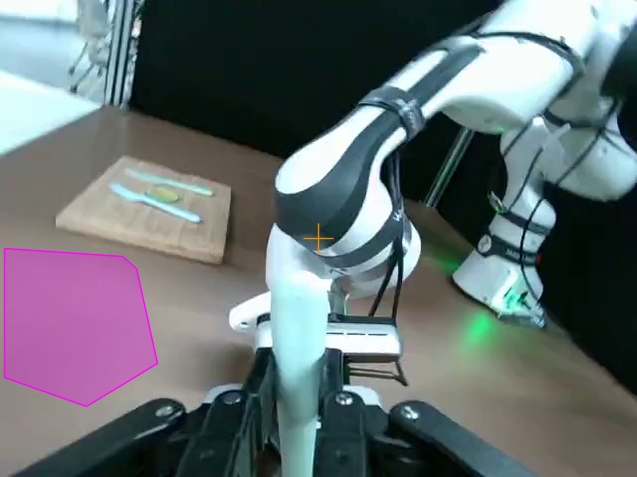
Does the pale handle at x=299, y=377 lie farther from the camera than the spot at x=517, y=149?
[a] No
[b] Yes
a
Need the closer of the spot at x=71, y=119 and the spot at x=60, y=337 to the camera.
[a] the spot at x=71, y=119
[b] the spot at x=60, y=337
b
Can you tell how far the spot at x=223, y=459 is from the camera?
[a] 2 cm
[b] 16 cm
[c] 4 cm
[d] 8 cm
d
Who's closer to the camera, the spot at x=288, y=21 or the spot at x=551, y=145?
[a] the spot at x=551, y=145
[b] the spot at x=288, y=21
a
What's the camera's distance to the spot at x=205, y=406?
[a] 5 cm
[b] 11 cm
b
